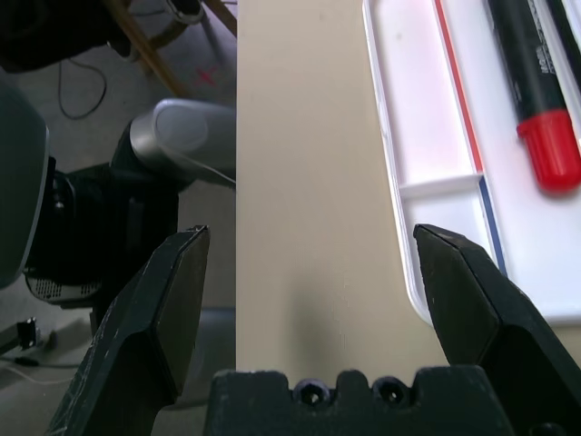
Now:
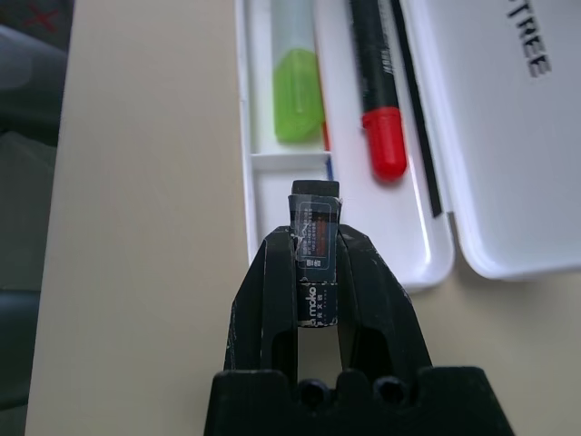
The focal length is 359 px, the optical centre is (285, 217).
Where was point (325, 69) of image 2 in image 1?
[468, 83]
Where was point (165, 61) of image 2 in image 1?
[311, 110]
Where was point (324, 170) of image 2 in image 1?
[478, 190]
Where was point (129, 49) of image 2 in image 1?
[281, 107]
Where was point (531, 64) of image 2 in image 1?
out of view
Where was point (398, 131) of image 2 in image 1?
[567, 136]
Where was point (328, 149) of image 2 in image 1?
[480, 168]
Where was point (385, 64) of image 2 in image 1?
[541, 63]
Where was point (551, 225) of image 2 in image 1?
out of view
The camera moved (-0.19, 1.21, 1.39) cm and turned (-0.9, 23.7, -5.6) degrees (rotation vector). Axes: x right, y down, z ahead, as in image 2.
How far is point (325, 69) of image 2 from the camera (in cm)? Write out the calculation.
In image 1: (468, 83)
Lens distortion: small
With the camera's turn undone = (468, 83) rotated by (0.9, -23.7, 5.6) degrees = (317, 102)
Shift in y = 102 − 69 = 33 px
Pixels from centre = 102 − 217 = -115 px
Depth = (focal length × move down − pixels from centre × move ahead) ÷ shift = (359 × 1.21 − (-115) × 1.39) ÷ 33 = (434.39 − (-159.85)) ÷ 33 = 594.24 ÷ 33 = 18.0 cm
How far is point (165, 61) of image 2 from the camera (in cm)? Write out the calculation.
In image 1: (311, 110)
Lens distortion: small
With the camera's turn undone = (311, 110) rotated by (0.9, -23.7, 5.6) degrees = (169, 94)
Shift in y = 94 − 61 = 33 px
Pixels from centre = 94 − 217 = -123 px
Depth = (focal length × move down − pixels from centre × move ahead) ÷ shift = (359 × 1.21 − (-123) × 1.39) ÷ 33 = (434.39 − (-170.97)) ÷ 33 = 605.36 ÷ 33 = 18.3 cm
